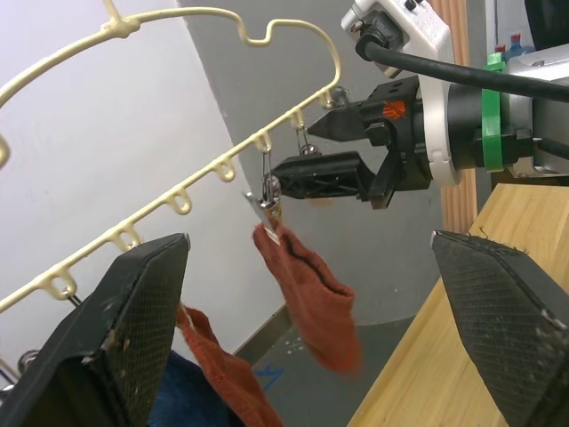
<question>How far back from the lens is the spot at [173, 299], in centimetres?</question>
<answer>Around 8.8 centimetres</answer>
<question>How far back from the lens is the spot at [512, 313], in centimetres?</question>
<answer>Around 6.8 centimetres</answer>
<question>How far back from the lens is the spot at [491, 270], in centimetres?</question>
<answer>Around 7.5 centimetres</answer>
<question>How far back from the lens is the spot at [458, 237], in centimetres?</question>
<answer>Around 9.4 centimetres</answer>
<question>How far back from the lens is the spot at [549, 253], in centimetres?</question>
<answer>Around 37.8 centimetres</answer>
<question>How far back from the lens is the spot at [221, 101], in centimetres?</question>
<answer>Around 93.9 centimetres</answer>
